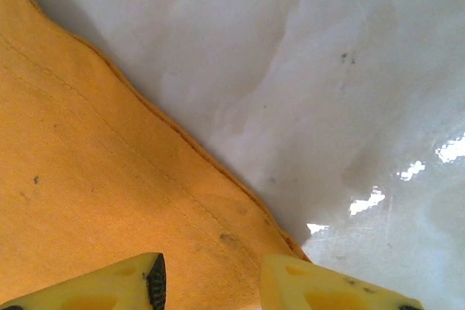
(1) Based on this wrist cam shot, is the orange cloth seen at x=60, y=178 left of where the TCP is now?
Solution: Yes
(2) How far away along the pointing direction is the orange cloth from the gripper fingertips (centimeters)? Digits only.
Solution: 3.1
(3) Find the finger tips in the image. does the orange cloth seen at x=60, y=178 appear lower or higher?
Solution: Higher
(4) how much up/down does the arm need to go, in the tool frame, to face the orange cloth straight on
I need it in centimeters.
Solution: up: 0.9
